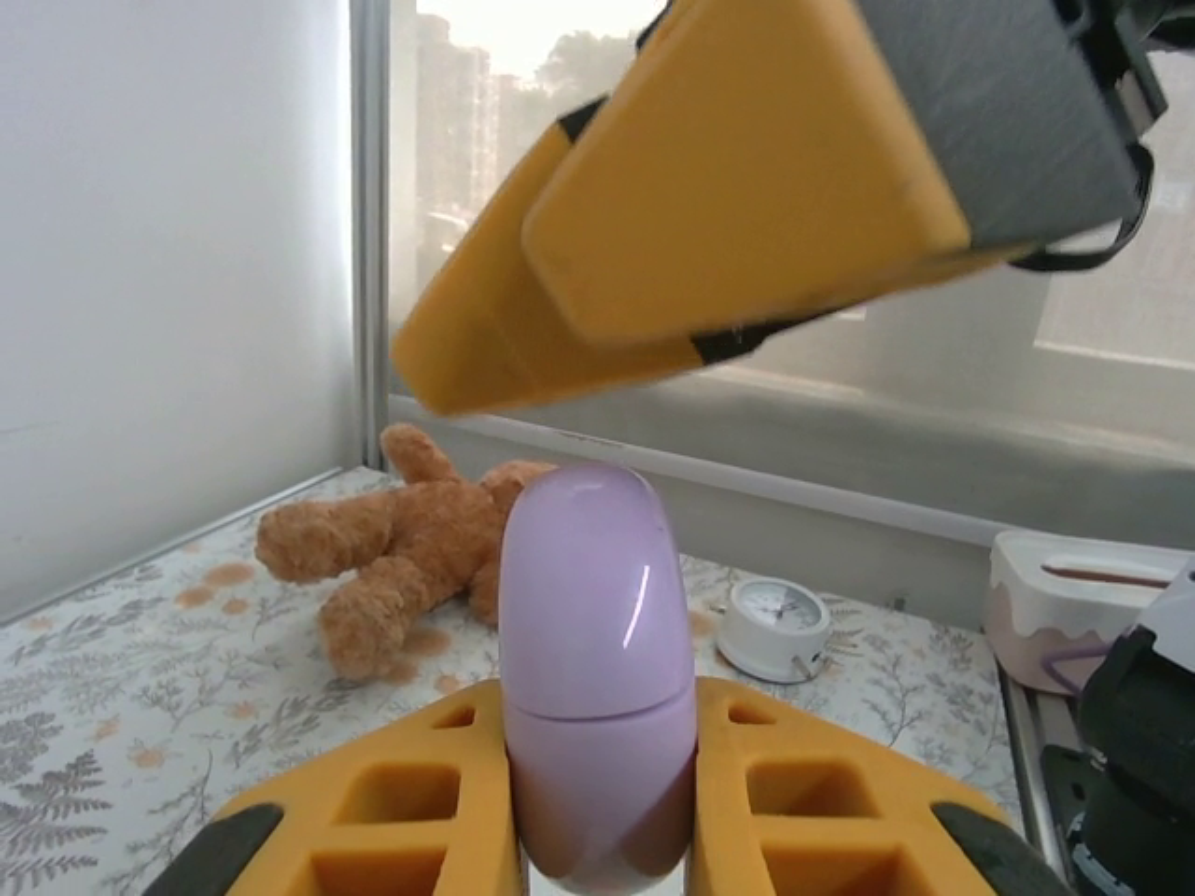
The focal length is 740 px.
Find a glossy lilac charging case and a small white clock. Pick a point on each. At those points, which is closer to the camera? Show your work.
Glossy lilac charging case: at (594, 672), depth: about 6.8 cm
Small white clock: at (770, 626), depth: about 55.6 cm
Depths: 6.8 < 55.6
Closer to the camera: glossy lilac charging case
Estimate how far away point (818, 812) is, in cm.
7.2
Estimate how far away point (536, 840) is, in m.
0.073
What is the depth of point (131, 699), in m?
0.488
